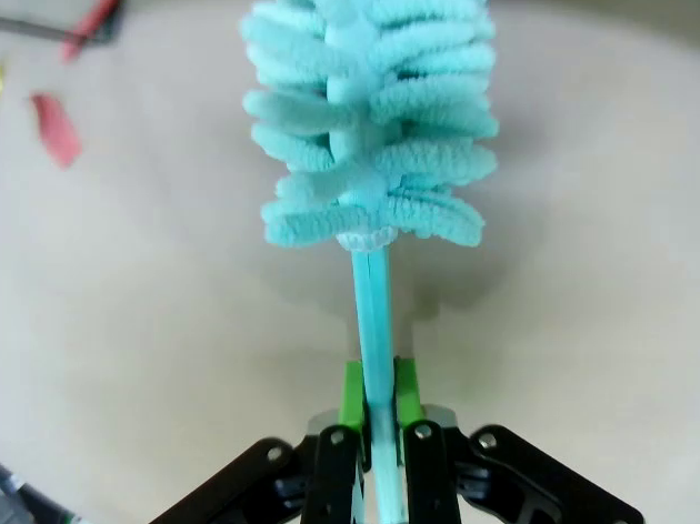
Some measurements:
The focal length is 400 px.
How far away does the teal fluffy duster near (371, 118) sit from the point where this was shot?
[1] 3.3 centimetres [2] 6.1 centimetres [3] 11.1 centimetres
3
what is distance of the surface at (547, 222) to the camera
[1] 8.3 centimetres [2] 14.7 centimetres [3] 46.7 centimetres [4] 26.2 centimetres
2
From the camera's point of view, is the surface at (593, 234) or the surface at (40, 447) farther away?
[1] the surface at (40, 447) [2] the surface at (593, 234)
1
If I'm looking through this camera, how far away is the surface at (690, 179)?
[1] 13.0 centimetres [2] 20.5 centimetres
1
Compute the depth of the surface at (408, 325) in camera coordinates.
[1] 45.4 centimetres [2] 27.5 centimetres [3] 74.9 centimetres [4] 16.6 centimetres
4
In this picture, how far from the camera is the surface at (530, 235)?
[1] 64.1 centimetres [2] 7.2 centimetres [3] 15.0 centimetres [4] 31.0 centimetres
3
how far away is the surface at (241, 49) from the camera in this shot
[1] 7.0 centimetres [2] 31.8 centimetres [3] 15.0 centimetres
3
